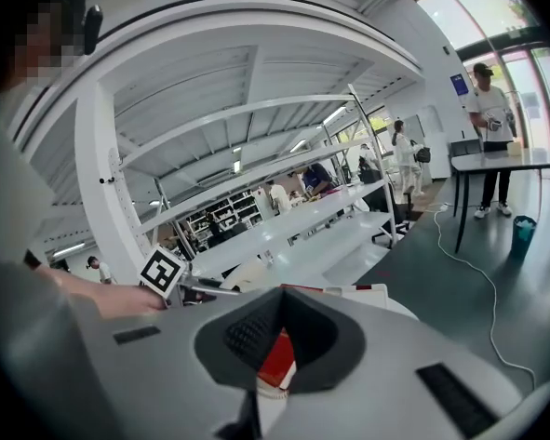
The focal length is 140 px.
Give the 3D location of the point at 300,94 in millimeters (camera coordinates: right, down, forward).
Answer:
(457, -2485, 2192)

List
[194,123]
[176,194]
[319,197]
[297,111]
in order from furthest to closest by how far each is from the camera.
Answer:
1. [176,194]
2. [319,197]
3. [297,111]
4. [194,123]

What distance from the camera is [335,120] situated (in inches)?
169.50

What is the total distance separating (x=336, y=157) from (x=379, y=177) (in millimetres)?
622

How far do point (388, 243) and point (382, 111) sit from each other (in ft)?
13.78

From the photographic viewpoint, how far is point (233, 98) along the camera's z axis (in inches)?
68.77

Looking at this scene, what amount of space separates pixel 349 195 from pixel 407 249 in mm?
886

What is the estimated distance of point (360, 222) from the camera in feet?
4.31

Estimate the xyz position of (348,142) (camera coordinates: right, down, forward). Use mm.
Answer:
(581, -621, 954)

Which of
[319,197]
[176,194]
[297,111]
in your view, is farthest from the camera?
[176,194]

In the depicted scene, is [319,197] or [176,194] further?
[176,194]

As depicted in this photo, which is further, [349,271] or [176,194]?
[176,194]

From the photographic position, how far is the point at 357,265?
1.43m

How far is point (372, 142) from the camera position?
1.03 meters

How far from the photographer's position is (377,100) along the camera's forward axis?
2680 mm

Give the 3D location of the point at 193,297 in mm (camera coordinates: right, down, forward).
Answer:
(-148, 138, 217)

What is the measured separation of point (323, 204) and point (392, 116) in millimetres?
4069

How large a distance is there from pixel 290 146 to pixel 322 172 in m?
3.81

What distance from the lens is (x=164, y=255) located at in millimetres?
198

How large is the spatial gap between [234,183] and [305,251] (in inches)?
35.91

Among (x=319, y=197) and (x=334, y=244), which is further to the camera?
(x=319, y=197)

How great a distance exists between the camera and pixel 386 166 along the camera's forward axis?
301.4cm

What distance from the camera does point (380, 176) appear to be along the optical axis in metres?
1.12
